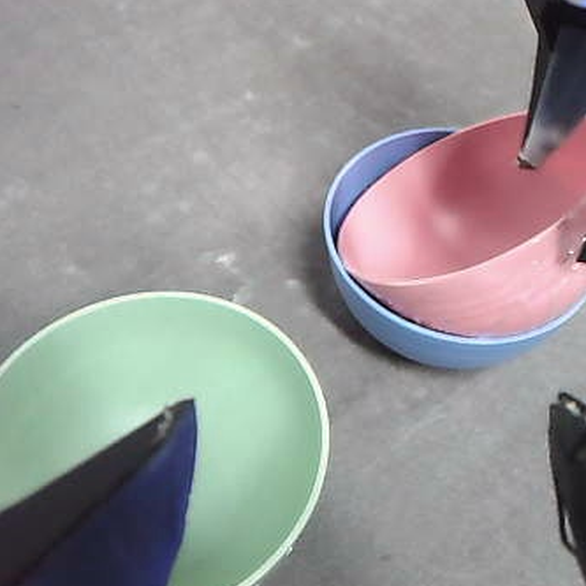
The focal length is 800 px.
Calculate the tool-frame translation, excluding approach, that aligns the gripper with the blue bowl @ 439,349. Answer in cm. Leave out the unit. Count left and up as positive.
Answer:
[-3.1, -10.6]
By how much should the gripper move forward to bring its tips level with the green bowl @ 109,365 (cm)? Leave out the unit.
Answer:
23.4
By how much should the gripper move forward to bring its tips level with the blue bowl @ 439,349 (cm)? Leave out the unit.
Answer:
23.8
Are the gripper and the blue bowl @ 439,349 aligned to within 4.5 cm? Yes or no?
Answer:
No
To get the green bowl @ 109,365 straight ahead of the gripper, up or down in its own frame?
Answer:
down
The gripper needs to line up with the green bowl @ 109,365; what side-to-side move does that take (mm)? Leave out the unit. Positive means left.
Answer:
130
